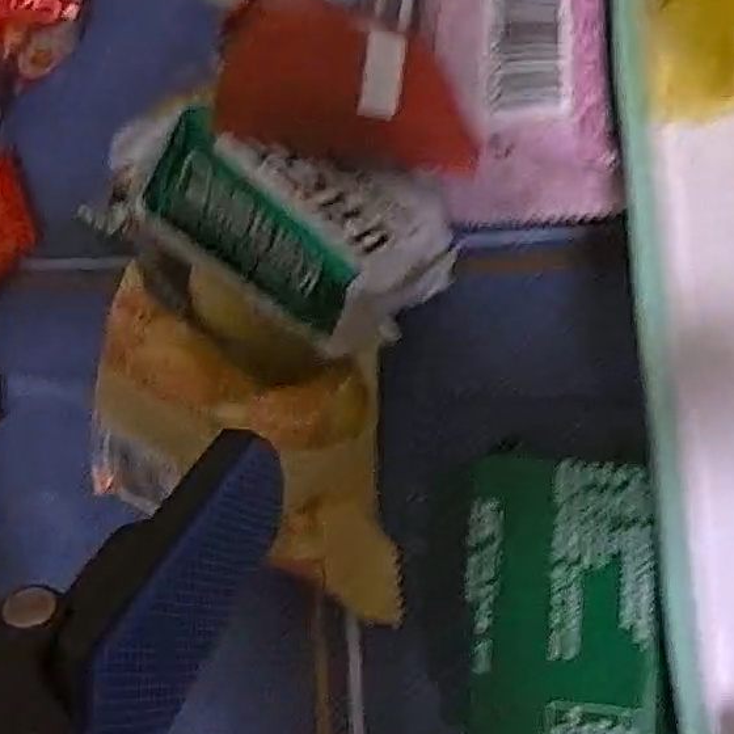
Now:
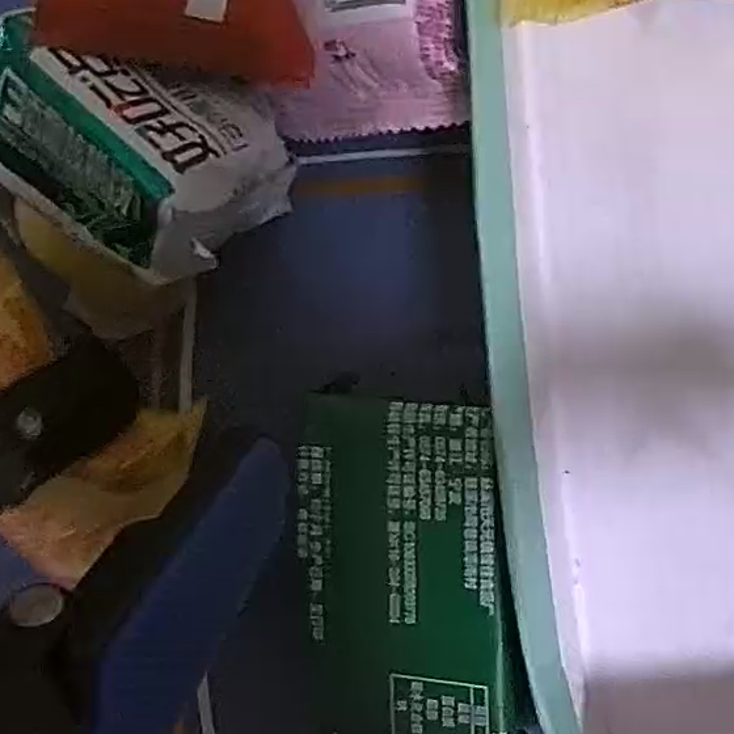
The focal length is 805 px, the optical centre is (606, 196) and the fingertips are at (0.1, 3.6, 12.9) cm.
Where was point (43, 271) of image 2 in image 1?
[211, 336]
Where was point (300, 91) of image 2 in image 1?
[465, 180]
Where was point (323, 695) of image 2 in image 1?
[479, 722]
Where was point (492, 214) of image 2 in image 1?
[647, 293]
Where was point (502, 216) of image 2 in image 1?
[656, 295]
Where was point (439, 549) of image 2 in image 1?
[600, 592]
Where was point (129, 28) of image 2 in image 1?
[305, 120]
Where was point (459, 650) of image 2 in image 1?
[613, 681]
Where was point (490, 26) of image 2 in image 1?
[640, 122]
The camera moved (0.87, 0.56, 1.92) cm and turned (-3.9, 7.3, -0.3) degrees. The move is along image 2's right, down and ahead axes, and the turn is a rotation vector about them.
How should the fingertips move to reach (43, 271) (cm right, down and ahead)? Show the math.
Match in image 1: (211, 336)
Lens distortion: too large to triangulate
Depth ~ 13.7 cm
Right of the camera ~ -11.7 cm
Down from the camera ~ 1.6 cm
From the fingertips = (right, down, depth) - fingertips = (-11.7, 1.6, 13.7) - (0.1, 3.6, 12.9) = (-11.8, -2.0, 0.8) cm
Would closing now pinch that exact spot? no
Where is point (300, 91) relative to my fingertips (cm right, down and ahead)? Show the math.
Match in image 1: (465, 180)
Lens distortion: too large to triangulate
Depth ~ 16.3 cm
Right of the camera ~ -6.6 cm
Down from the camera ~ -2.3 cm
From the fingertips = (right, down, depth) - fingertips = (-6.6, -2.3, 16.3) - (0.1, 3.6, 12.9) = (-6.7, -5.9, 3.4) cm
Would closing now pinch that exact spot? no
